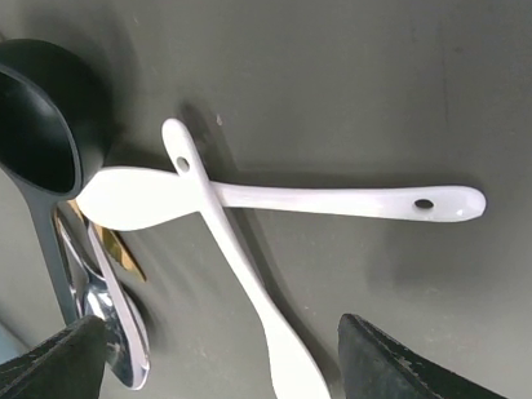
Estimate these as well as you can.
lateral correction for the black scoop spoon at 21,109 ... Left.
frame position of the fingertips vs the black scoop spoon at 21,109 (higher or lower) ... Lower.
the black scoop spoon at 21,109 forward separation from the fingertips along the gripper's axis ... 6cm.
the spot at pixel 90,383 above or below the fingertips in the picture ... Below.
